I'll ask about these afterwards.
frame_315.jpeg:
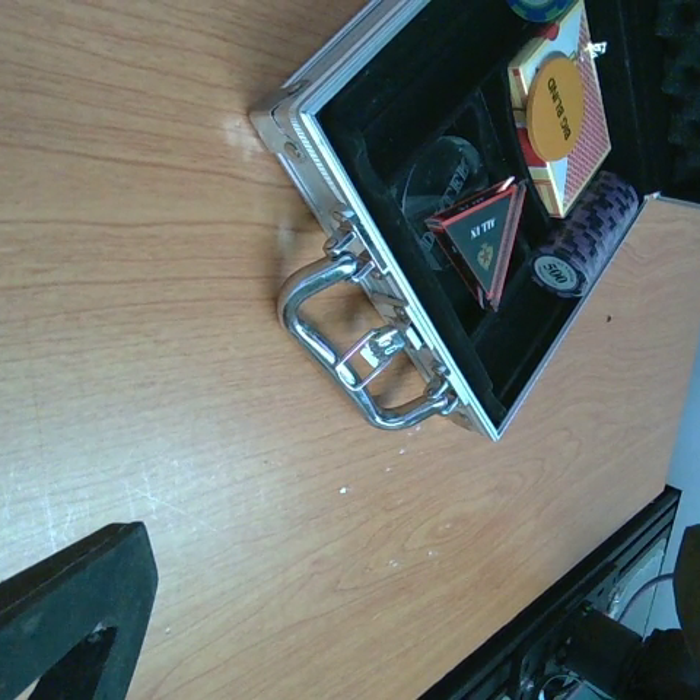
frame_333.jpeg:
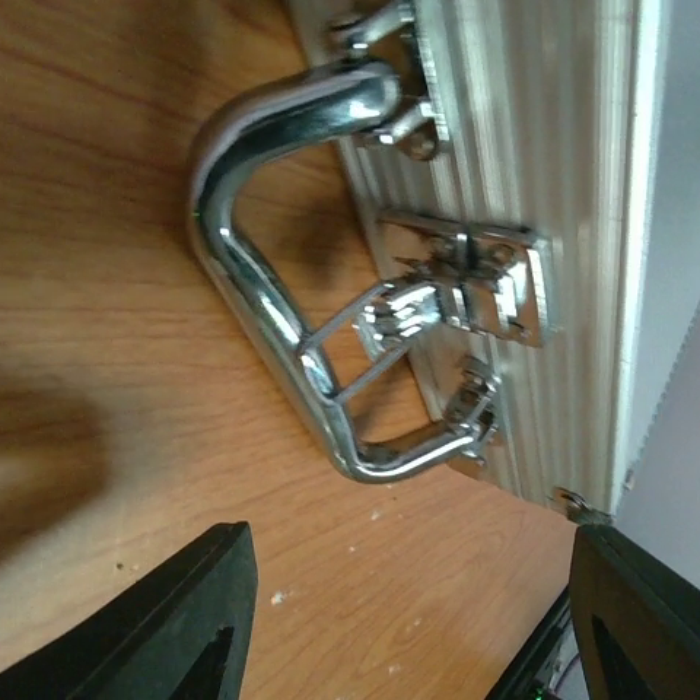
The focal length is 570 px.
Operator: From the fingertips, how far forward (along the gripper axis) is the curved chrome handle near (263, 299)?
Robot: 2.2 centimetres.
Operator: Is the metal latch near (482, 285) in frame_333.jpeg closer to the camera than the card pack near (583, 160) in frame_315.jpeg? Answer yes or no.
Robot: Yes.
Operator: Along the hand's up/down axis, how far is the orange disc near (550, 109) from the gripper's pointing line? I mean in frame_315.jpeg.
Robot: 6.2 centimetres up.
